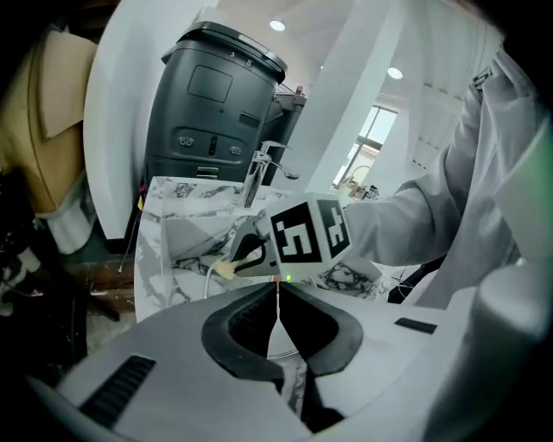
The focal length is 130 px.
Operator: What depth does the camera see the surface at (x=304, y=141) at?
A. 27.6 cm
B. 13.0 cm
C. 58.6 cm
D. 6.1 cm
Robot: C
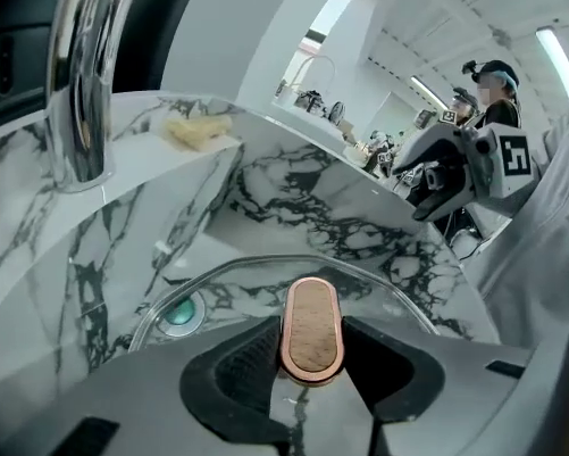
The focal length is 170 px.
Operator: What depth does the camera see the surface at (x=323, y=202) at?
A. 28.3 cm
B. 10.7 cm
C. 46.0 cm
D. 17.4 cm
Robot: A
